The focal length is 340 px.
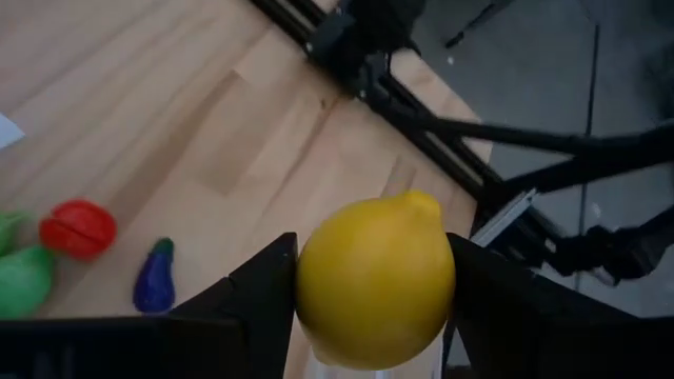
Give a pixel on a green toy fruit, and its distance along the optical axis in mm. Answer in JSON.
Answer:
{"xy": [23, 281], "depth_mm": 264}

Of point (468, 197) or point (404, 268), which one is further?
point (468, 197)

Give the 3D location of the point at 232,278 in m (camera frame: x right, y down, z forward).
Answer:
(-0.023, 0.019, 0.074)

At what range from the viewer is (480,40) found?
2.433 metres

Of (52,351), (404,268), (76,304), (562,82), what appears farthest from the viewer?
(562,82)

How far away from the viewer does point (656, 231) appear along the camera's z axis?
1.953 feet

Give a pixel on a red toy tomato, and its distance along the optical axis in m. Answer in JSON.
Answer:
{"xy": [79, 228], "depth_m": 0.284}

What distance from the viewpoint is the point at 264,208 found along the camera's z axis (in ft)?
1.408

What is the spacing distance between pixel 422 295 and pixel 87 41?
0.458 metres

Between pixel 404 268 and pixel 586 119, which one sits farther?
pixel 586 119

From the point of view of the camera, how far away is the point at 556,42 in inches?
121.99

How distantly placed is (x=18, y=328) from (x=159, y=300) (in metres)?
0.328

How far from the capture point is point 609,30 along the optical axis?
3.861 m

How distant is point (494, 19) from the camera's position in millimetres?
2610

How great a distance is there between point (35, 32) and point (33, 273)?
0.832 ft

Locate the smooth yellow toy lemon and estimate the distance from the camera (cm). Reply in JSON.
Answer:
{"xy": [376, 283], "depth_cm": 8.2}

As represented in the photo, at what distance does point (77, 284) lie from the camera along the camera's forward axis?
0.313 metres

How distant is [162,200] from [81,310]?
12.4cm

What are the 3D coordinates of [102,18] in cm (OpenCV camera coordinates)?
(-27.2, -20.0, 38.7)

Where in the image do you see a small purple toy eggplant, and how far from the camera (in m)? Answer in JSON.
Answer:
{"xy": [154, 292], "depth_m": 0.319}

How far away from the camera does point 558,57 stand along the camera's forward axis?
3.045 m
